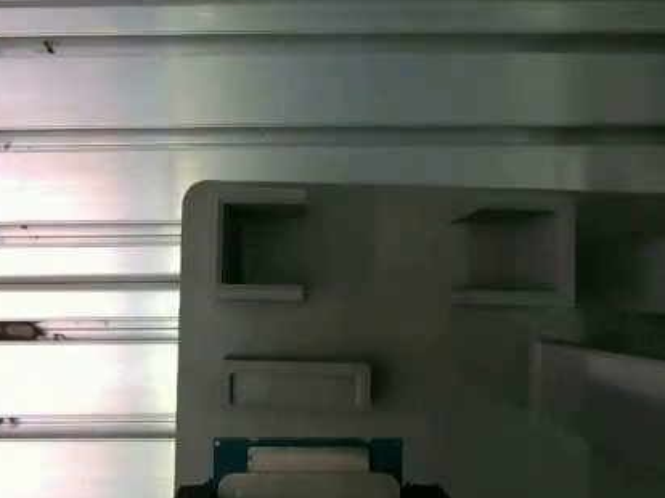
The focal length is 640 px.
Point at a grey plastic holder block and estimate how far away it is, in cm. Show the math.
Pixel: (256, 384)
Opposite edges: (223, 384), (369, 387)
Span in the image = sqrt((369 - 223)**2 + (387 - 384)**2) = 146 px
True span ~ 5.5 cm
Distance = focal length * true span / span in the image = 640 * 5.5 / 146 = 24.1 cm
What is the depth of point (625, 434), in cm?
19.0
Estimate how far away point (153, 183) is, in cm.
26.2
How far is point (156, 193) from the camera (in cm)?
26.2
